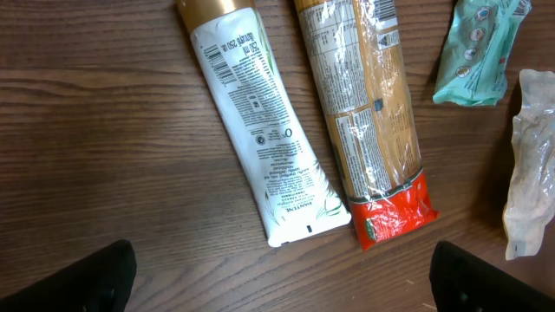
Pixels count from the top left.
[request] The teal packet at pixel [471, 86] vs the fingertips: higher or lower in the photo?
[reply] higher
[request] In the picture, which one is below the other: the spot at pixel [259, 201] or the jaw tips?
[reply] the jaw tips
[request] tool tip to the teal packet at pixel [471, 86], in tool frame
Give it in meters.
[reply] 0.185 to the right, 0.015 up and 0.200 forward
